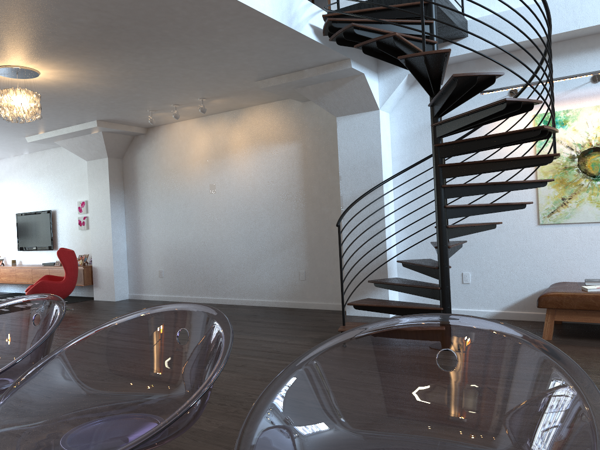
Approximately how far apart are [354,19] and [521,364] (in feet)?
13.9

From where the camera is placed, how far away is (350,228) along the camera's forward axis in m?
6.60

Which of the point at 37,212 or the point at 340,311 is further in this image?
the point at 37,212

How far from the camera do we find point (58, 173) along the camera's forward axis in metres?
10.5

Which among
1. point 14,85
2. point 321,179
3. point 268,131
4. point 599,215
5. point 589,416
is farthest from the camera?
point 268,131

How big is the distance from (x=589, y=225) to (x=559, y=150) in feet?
2.80

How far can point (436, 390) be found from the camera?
0.93 m

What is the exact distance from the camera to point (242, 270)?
796 centimetres

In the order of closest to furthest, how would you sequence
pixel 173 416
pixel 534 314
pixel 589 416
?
pixel 589 416 → pixel 173 416 → pixel 534 314

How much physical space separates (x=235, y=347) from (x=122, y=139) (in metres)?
5.34

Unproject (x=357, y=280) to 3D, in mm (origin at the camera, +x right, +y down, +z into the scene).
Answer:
(722, 707, 6568)

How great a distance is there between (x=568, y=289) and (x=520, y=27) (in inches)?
108

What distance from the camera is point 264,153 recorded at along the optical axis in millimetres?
7673

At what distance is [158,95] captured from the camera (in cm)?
689

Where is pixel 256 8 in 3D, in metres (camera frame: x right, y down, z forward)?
(-0.36, -1.80, 4.31)

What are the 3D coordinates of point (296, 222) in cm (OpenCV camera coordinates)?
(-5, -4, 740)

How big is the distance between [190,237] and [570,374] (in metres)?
8.09

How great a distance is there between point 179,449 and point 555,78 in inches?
193

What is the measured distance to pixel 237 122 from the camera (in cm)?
794

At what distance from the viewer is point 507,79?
582 centimetres

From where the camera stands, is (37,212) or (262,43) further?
(37,212)

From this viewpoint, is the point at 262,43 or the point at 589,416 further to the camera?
the point at 262,43

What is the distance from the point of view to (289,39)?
504 cm
